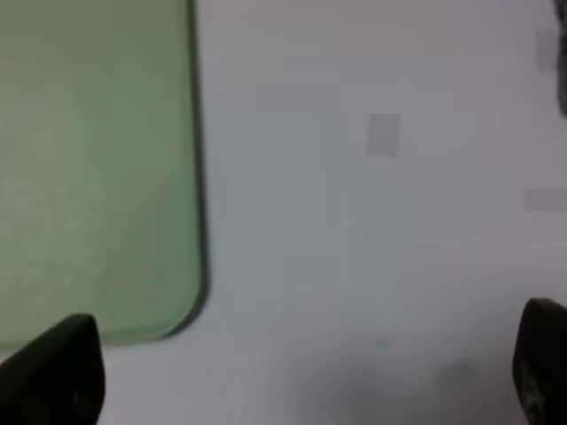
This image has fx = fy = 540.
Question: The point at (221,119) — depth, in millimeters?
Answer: That's 290 mm.

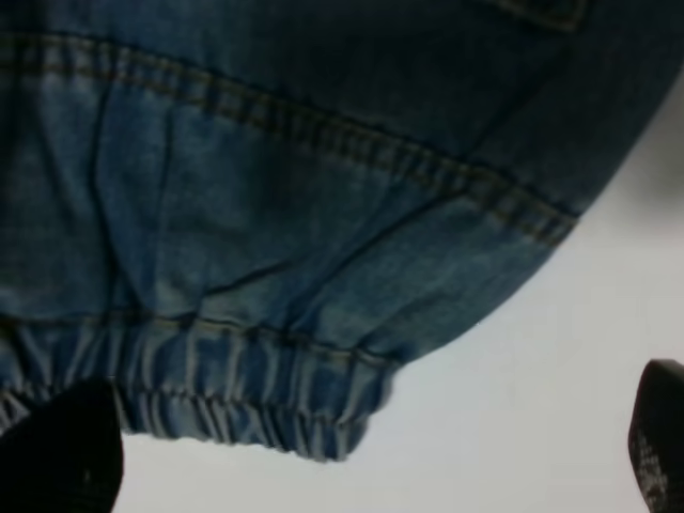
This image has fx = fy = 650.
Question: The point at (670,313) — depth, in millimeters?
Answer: That's 151 mm.

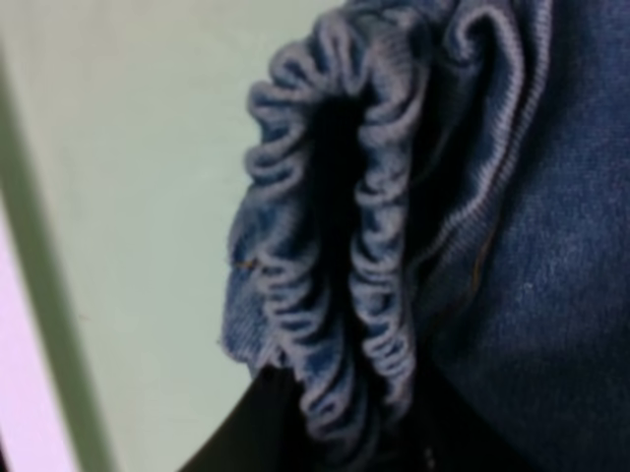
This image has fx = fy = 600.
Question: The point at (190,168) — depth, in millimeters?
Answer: That's 144 mm.

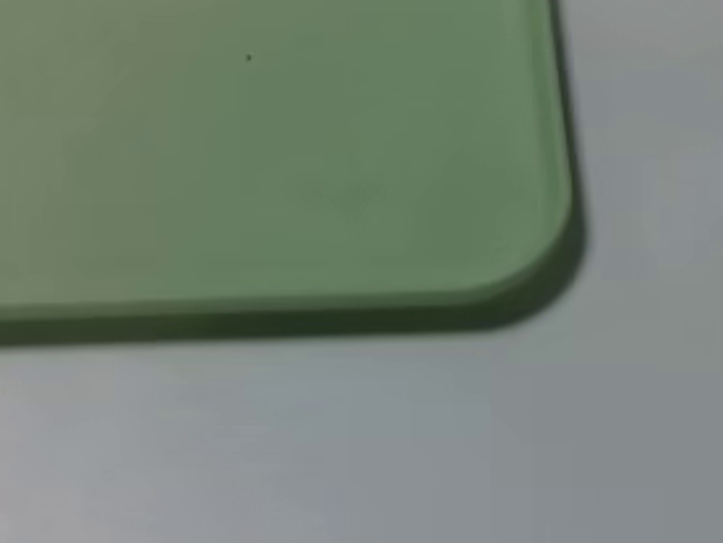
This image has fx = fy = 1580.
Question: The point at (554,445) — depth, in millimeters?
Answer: That's 348 mm.

